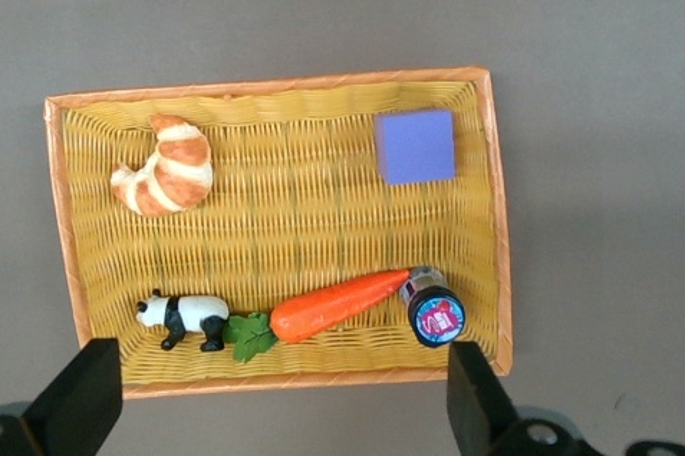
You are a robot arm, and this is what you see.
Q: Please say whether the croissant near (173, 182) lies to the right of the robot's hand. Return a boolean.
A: False
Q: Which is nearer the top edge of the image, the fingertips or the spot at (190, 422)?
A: The fingertips
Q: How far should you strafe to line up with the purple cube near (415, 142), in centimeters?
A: Right 9.4 cm
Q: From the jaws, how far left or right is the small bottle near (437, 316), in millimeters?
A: Right 111 mm
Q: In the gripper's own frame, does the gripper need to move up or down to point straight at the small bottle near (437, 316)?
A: Down
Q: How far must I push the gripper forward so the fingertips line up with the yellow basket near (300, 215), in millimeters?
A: About 390 mm
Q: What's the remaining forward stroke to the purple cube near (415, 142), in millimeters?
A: About 327 mm
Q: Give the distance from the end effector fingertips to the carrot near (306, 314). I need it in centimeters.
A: About 37.8 cm
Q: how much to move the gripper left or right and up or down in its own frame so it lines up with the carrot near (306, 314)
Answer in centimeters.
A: Left 0.2 cm, down 11.4 cm
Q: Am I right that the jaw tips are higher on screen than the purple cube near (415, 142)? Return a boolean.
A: False
